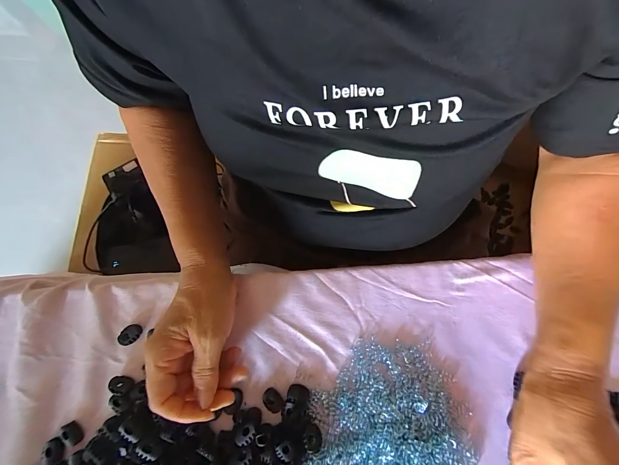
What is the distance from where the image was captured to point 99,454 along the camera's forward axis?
264 mm

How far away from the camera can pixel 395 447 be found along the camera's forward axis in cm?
26.6

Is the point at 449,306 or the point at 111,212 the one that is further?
the point at 111,212

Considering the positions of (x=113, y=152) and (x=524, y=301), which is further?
(x=113, y=152)

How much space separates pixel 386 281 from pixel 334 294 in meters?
0.059

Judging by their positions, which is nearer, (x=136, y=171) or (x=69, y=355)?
(x=69, y=355)

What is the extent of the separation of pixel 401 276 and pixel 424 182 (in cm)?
12.5

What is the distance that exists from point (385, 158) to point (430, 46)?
0.084m

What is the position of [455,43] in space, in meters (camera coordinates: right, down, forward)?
(0.073, -0.094, 0.144)

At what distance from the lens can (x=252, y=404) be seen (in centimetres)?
29.2

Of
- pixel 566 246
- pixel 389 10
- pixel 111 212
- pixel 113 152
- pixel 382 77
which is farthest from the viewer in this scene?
pixel 113 152

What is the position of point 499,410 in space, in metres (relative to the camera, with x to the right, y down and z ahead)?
(0.191, 0.178, 0.290)

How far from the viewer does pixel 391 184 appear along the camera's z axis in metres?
0.238

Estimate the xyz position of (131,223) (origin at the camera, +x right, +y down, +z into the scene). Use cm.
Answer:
(-31.5, -1.6, 51.2)

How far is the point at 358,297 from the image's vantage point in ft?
1.031

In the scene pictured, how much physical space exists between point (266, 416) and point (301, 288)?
0.130 meters

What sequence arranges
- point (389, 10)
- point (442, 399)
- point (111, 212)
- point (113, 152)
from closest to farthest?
point (389, 10), point (442, 399), point (111, 212), point (113, 152)

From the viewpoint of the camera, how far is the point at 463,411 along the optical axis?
0.286 m

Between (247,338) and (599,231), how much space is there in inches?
12.95

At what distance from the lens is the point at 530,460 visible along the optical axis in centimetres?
21.8

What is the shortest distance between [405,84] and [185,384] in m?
0.290

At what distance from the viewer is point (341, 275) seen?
0.318 metres

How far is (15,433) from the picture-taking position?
0.280 metres
